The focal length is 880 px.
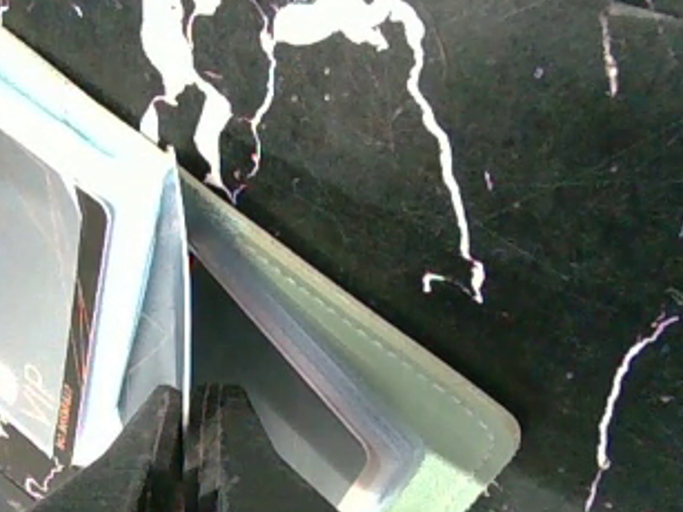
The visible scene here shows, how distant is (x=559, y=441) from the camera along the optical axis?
0.455 feet

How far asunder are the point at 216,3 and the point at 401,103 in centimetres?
3.4

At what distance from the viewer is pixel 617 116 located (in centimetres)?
11.1

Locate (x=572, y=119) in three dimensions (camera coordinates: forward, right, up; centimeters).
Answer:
(11.4, 2.9, 1.7)

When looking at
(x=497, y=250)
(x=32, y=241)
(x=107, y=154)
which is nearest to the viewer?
(x=497, y=250)

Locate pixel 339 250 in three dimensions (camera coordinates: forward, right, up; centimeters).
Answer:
(14.6, -0.1, 0.1)

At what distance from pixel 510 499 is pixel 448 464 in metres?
0.012

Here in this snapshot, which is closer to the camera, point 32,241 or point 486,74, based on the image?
point 486,74

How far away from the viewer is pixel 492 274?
0.430ft

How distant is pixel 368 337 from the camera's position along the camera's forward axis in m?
0.147

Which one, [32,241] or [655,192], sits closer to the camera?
[655,192]

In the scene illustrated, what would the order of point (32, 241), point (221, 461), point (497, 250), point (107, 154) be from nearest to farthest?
1. point (221, 461)
2. point (497, 250)
3. point (107, 154)
4. point (32, 241)

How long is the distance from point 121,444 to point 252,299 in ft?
0.174

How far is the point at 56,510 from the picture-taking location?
3.42 inches

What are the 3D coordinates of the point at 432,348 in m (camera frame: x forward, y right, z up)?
(0.144, 0.014, -0.015)

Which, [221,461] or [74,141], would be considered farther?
[74,141]

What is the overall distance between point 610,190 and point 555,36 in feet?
0.068

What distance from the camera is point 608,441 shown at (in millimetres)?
134

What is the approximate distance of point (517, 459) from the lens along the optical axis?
0.145 metres

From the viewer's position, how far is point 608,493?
13.8 centimetres

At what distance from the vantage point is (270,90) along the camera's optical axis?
138 mm

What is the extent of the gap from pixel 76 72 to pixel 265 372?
0.220 feet

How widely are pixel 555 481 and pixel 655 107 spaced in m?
0.064
